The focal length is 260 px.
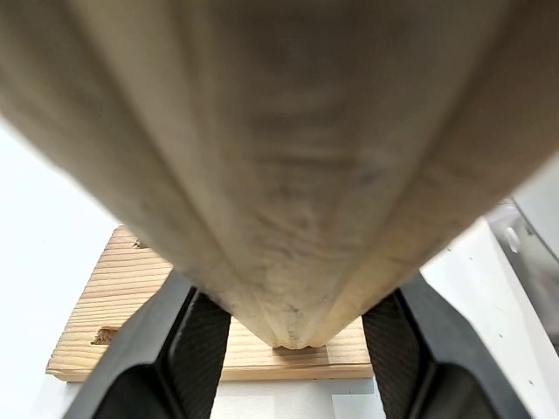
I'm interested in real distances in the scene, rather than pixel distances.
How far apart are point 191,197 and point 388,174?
32mm

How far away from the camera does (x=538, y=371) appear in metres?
0.167

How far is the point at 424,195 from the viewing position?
4.1 cm

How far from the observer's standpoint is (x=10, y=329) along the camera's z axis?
0.234 metres

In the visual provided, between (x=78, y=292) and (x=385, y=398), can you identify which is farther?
(x=78, y=292)

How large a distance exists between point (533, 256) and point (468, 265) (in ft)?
0.168

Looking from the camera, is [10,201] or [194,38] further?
[10,201]

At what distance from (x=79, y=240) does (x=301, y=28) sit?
34.8 centimetres

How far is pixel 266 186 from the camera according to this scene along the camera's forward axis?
4.1cm

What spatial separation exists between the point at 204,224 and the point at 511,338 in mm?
228

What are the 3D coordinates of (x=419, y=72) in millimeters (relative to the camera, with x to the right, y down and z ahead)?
(16, -19, 32)

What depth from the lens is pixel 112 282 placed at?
0.222m

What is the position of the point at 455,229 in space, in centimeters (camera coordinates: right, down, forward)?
(2.9, 0.0, 4.6)

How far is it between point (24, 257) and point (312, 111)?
1.262 ft

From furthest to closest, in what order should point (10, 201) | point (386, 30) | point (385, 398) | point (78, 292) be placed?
point (10, 201)
point (78, 292)
point (385, 398)
point (386, 30)

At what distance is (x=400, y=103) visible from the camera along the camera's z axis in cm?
3.4

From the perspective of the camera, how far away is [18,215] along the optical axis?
12.85 inches

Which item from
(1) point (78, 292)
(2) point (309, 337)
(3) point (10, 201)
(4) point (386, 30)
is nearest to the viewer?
(4) point (386, 30)

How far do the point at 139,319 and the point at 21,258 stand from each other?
33.8cm

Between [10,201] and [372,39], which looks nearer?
[372,39]

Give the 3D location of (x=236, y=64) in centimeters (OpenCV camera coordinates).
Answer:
(-0.6, -2.0, 3.3)

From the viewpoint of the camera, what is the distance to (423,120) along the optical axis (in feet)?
0.114

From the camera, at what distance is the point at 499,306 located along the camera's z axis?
0.195 m
